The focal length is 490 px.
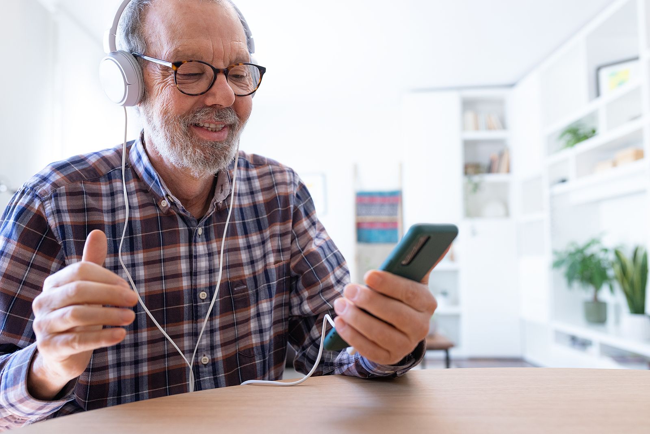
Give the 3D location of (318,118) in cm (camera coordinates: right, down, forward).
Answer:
(-9, -131, 648)

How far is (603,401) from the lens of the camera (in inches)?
26.5

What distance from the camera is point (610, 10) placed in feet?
12.1

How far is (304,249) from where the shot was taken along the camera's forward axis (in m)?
1.18

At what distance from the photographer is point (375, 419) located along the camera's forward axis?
23.8 inches

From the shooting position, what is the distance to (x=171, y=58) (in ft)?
3.62

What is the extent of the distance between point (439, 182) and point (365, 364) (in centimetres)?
484

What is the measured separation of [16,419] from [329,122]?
5.95 metres

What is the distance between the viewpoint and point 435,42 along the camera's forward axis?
441 cm

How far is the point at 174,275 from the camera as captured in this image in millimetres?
1051

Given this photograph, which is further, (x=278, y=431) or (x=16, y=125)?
(x=16, y=125)

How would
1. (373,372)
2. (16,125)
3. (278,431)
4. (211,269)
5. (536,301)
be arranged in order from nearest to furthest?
(278,431), (373,372), (211,269), (16,125), (536,301)

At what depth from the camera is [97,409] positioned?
648 millimetres

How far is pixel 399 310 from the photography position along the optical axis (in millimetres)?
672

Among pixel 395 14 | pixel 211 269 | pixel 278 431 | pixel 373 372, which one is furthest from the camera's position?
pixel 395 14

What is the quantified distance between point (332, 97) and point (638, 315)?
412cm

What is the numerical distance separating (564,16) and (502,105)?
6.40 ft

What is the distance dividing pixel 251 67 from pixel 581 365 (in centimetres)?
404

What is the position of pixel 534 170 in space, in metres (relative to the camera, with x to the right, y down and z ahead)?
(2.15, -0.48, 4.98)

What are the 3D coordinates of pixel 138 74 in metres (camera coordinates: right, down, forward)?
(-0.43, -0.33, 1.13)

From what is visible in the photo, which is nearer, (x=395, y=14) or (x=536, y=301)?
(x=395, y=14)

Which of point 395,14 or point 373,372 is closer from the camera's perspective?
point 373,372

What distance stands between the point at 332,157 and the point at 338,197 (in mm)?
543
